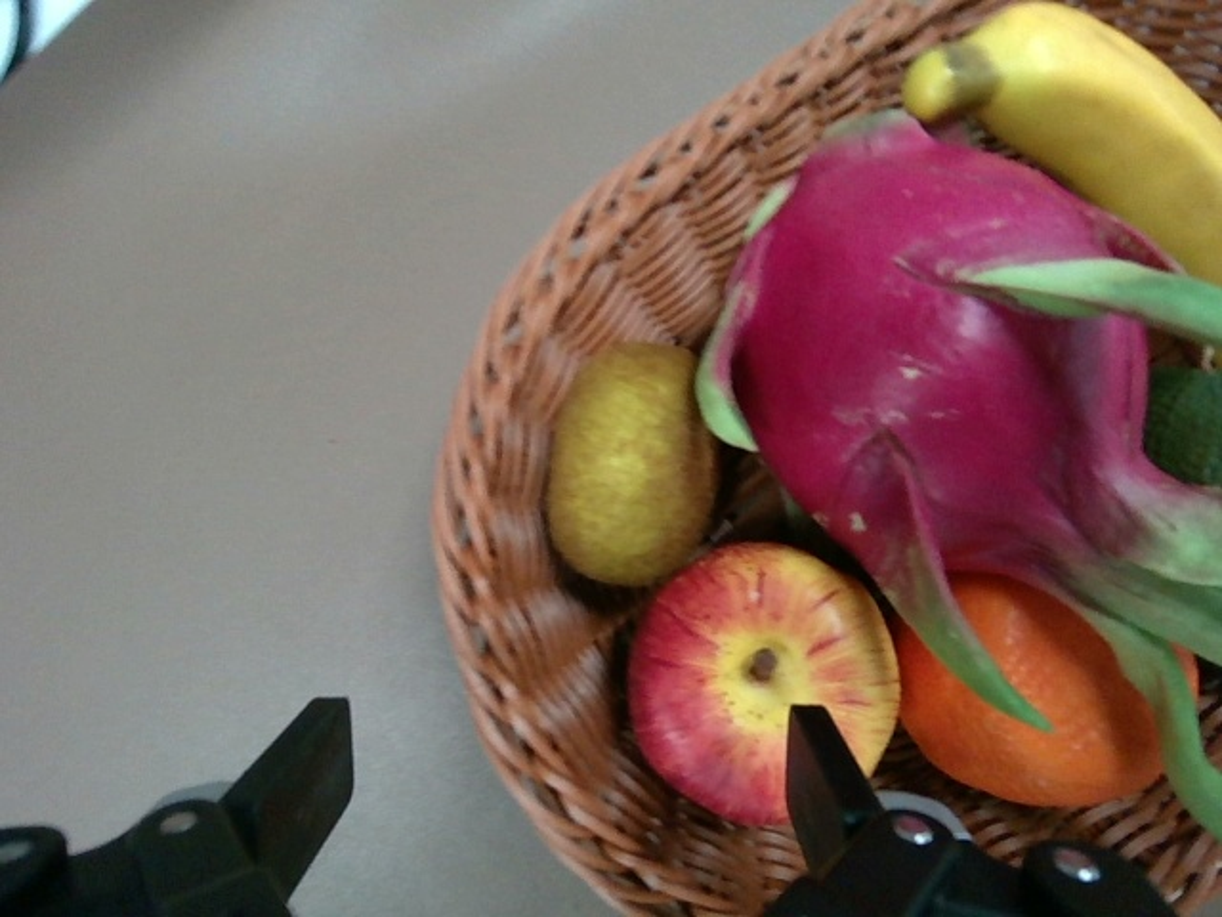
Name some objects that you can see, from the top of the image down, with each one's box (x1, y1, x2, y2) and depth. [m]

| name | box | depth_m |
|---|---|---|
| brown wicker basket | [433, 0, 1222, 915] | 0.223 |
| yellow banana | [903, 2, 1222, 283] | 0.202 |
| pink dragon fruit | [697, 111, 1222, 837] | 0.159 |
| red yellow apple | [628, 543, 899, 825] | 0.189 |
| orange fruit | [895, 573, 1163, 806] | 0.175 |

